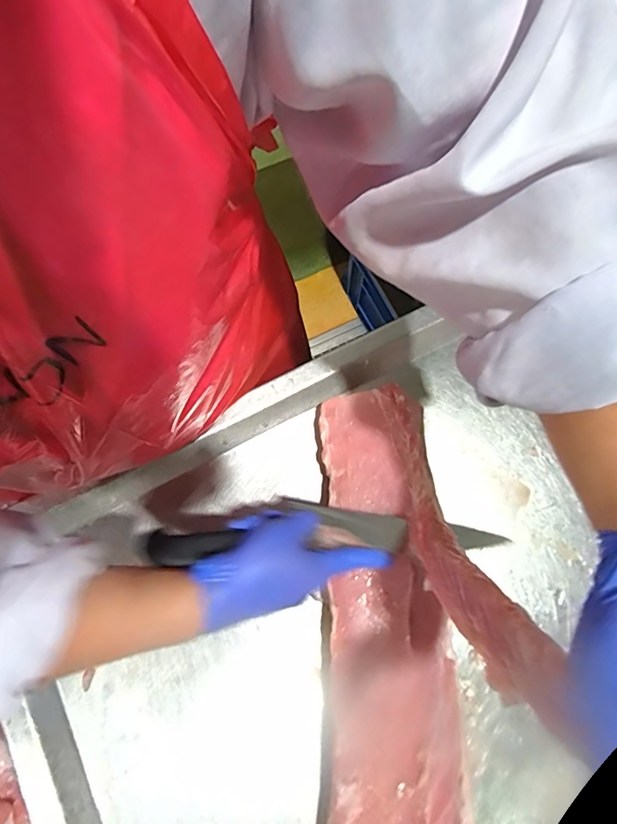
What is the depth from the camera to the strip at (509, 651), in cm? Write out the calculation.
Edge pixels: (410, 520), (584, 759)
Physical span parallel to the image plane ≈ 22.0 cm
Span in the image = √((584 − 410)² + (759 − 520)²) = 296 px
Focal length ≈ 460 px
Depth = focal length × physical span / span in the image = 460 × 22.0 / 296 = 34.2 cm
